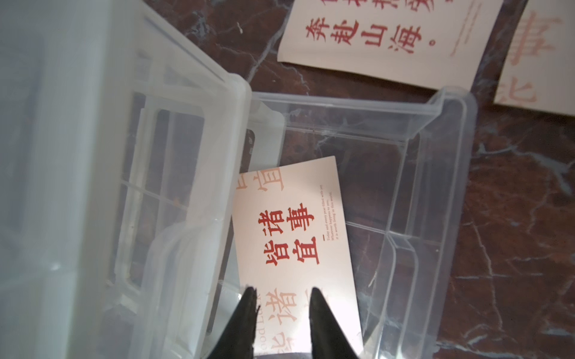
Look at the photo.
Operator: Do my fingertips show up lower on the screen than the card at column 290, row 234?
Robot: Yes.
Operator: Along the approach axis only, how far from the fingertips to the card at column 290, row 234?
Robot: 2.7 inches.
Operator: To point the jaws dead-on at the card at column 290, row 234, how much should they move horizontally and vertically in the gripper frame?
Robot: Right: 0.3 inches; down: 1.0 inches.
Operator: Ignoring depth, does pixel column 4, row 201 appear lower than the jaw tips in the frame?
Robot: No.
